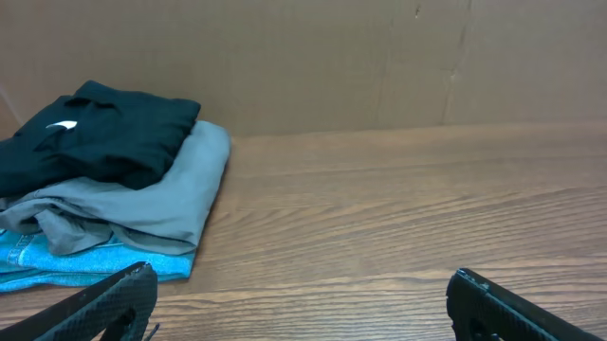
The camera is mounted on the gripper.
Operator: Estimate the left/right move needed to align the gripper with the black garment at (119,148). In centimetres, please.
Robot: left 19.7
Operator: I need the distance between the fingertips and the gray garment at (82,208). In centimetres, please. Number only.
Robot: 28.9
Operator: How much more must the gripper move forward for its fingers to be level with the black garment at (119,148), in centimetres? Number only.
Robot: 23.1
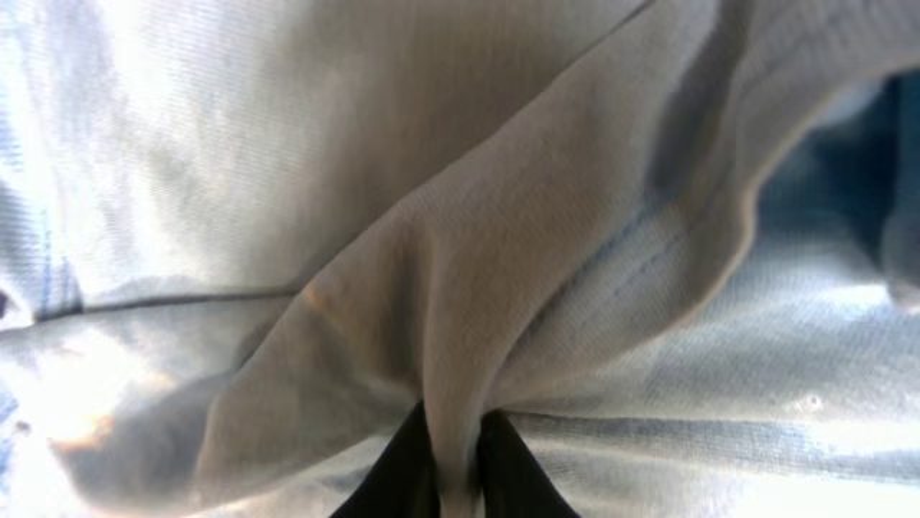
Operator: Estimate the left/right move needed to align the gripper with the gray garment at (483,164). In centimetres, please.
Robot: right 0.5
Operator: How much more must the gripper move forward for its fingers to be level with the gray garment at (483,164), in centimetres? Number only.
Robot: 1.0
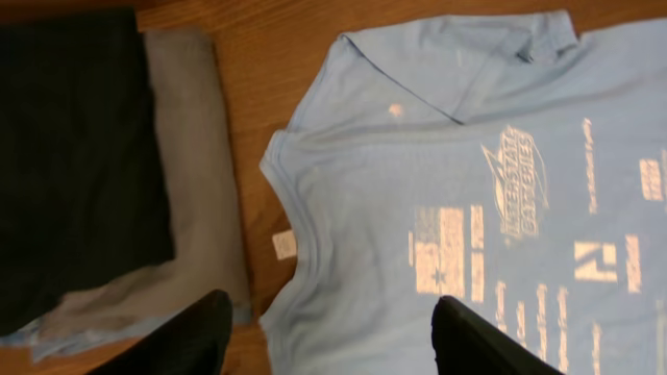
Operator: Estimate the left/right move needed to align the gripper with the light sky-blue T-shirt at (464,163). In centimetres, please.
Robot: right 13.7
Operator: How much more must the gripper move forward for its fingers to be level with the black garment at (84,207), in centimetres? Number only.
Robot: 16.3
